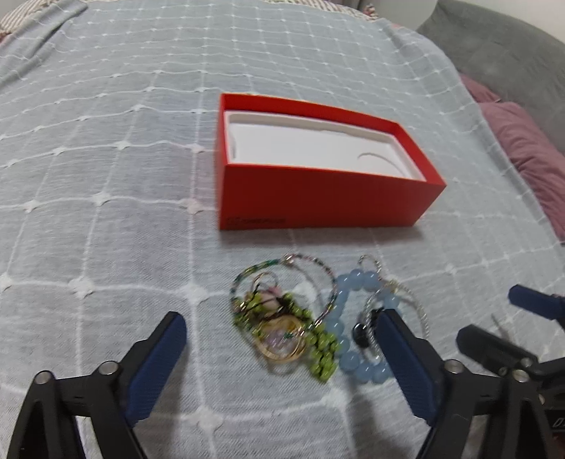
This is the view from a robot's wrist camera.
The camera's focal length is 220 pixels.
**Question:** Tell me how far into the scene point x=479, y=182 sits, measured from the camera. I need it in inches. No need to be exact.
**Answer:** The camera is 14 in from point x=479, y=182.

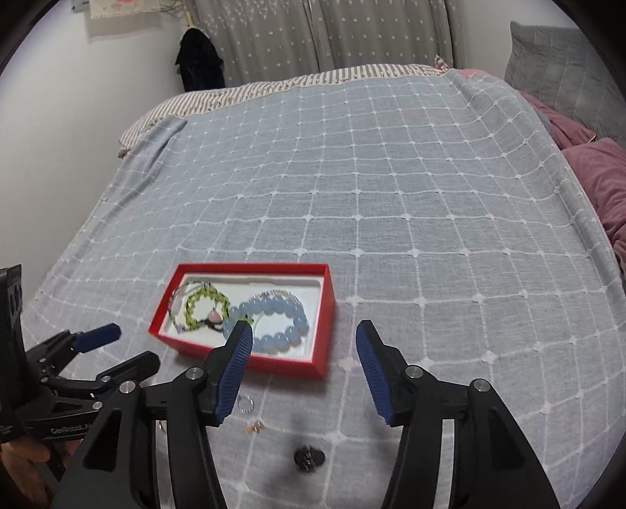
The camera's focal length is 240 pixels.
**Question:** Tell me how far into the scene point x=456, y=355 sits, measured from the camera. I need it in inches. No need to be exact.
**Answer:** The camera is 8 in from point x=456, y=355.

